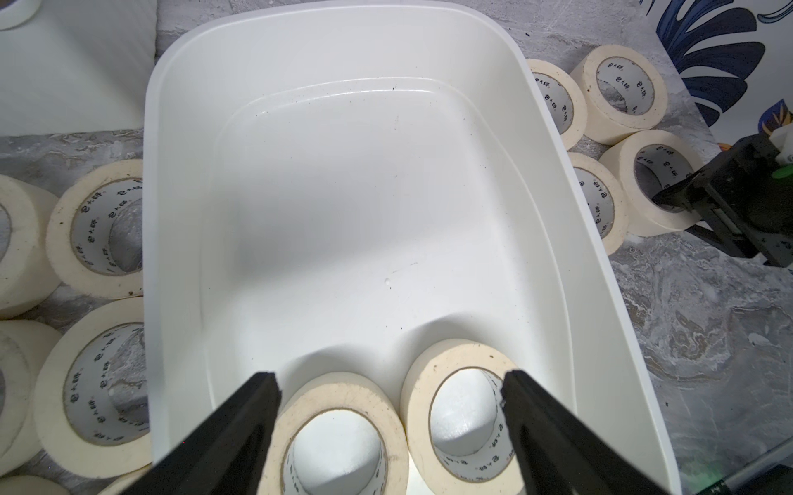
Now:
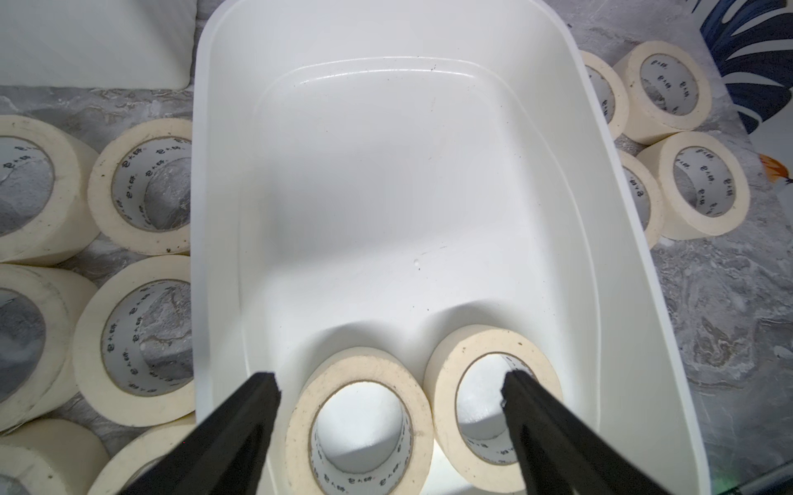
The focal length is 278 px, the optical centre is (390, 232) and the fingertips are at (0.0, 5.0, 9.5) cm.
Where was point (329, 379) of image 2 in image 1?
[300, 411]
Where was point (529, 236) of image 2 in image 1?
[498, 244]
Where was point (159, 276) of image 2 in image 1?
[122, 320]
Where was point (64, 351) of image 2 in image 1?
[25, 406]
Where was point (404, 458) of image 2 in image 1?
[381, 485]
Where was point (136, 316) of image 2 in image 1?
[102, 361]
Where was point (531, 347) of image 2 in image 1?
[502, 359]
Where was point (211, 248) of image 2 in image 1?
[166, 275]
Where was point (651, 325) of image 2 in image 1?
[612, 323]
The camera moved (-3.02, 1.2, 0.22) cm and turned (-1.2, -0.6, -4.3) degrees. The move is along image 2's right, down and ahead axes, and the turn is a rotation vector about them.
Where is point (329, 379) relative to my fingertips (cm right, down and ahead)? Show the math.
In image 1: (300, 411)
Lens distortion: small
With the camera's turn undone = (300, 411) rotated by (1.2, 0.6, 4.3) degrees = (292, 395)
Disparity in x = 292 - 329 = -37 px
Pixels from centre = 292 - 390 = -98 px
Depth = (focal length × move right - pixels from centre × move ahead) / disparity = (278 × (-3.02) - (-98) × 0.22) / (-37) = (-839.56 - (-21.56)) / (-37) = -818 / (-37) = 22.1 cm
Right of the camera ≈ -4.8 cm
Down from the camera ≈ 11.0 cm
From the fingertips = (right, down, depth) - fingertips = (-4.8, 11.0, 22.1) - (0.0, 5.0, 9.5) = (-4.8, 6.0, 12.6) cm
Between the fingers? no
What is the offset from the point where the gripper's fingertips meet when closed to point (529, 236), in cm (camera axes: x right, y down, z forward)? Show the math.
In image 1: (498, 244)
Lens distortion: small
With the camera's turn undone = (498, 244) rotated by (1.2, 0.6, 4.3) degrees = (500, 246)
Disparity in x = 500 - 529 = -29 px
Pixels from centre = 500 - 390 = 110 px
Depth = (focal length × move right - pixels from centre × move ahead) / disparity = (278 × (-3.02) - 110 × 0.22) / (-29) = (-839.56 - 24.2) / (-29) = -863.76 / (-29) = 29.8 cm
Right of the camera = (x - centre x) × depth / focal length = (529 - 390) × 29.8 / 278 = 14.9 cm
Down from the camera = (y - centre y) × depth / focal length = (236 - 232) × 29.8 / 278 = 0.4 cm
From the fingertips = (right, down, depth) - fingertips = (14.9, 0.4, 29.8) - (0.0, 5.0, 9.5) = (14.9, -4.6, 20.3) cm
Between the fingers? no
